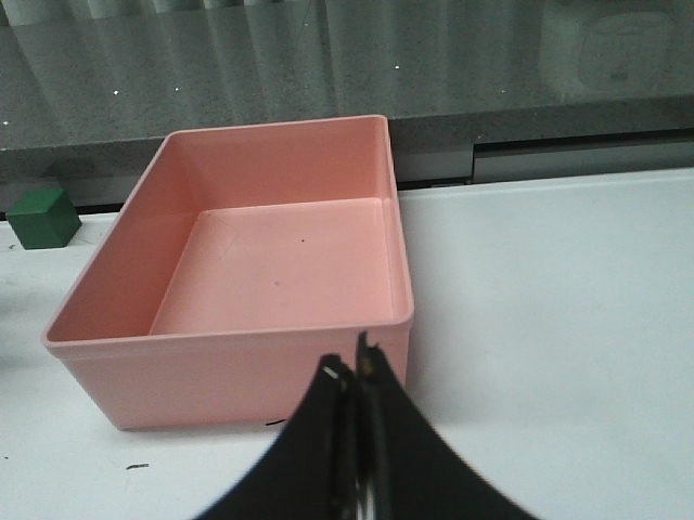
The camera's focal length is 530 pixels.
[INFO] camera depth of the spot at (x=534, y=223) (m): 0.565
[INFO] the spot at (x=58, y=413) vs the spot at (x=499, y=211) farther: spot at (x=499, y=211)
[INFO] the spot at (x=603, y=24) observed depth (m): 0.776
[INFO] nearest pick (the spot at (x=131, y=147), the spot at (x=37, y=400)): spot at (x=37, y=400)
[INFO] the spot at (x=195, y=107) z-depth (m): 0.660
